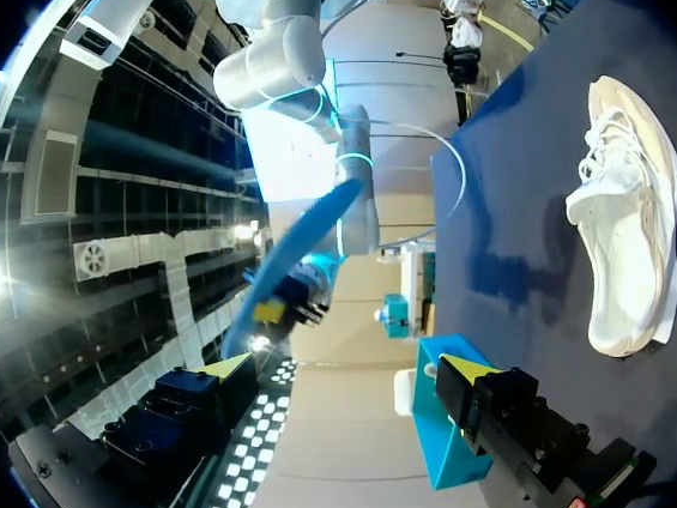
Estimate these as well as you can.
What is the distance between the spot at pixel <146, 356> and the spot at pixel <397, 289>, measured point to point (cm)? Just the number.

434.8

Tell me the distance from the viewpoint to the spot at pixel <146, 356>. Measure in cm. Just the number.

328.0

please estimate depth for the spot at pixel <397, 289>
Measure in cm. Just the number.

245.8

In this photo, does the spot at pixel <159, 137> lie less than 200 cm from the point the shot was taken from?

no

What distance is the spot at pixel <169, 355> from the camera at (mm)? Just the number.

3752

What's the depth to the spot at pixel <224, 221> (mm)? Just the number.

5665

